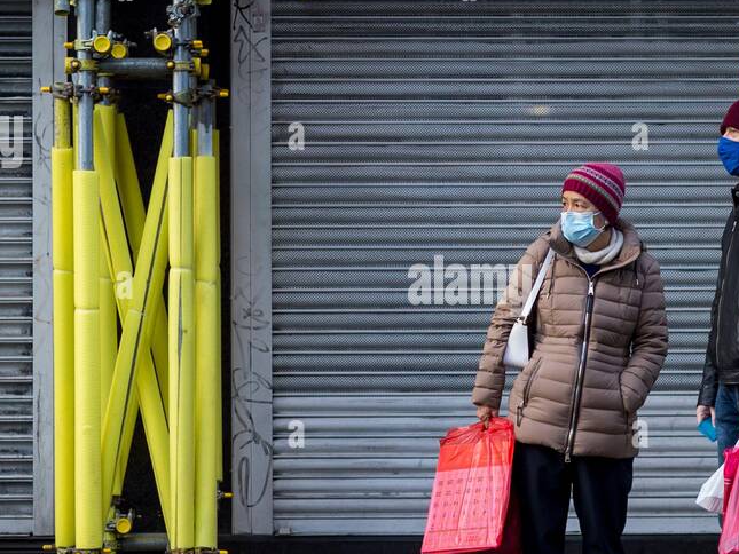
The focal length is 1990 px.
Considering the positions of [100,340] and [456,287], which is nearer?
[100,340]

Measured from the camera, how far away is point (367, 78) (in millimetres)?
10419

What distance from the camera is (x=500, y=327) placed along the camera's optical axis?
316 inches

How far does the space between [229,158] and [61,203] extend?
231 centimetres

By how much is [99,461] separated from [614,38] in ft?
12.7

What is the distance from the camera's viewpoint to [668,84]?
10425mm

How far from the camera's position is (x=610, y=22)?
1040cm

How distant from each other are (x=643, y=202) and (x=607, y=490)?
2.88 meters

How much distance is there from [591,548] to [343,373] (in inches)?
108

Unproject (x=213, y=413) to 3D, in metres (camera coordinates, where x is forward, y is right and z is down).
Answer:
(8.22, -0.64, 0.56)

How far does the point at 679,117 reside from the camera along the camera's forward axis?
10.4 metres

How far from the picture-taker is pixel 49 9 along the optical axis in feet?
33.9

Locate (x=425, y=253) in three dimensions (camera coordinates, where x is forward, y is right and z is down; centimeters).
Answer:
(1042, 29, -12)

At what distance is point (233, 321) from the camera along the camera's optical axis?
10.4 meters

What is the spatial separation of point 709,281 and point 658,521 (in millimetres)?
1299

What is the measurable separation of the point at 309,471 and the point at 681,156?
2.56 metres

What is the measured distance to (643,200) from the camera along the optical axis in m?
10.5

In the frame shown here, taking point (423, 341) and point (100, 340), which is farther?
point (423, 341)

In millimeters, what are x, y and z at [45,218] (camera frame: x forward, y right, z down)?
(10346, -1667, -302)

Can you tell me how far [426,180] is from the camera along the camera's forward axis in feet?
34.2

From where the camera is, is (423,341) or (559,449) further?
(423,341)
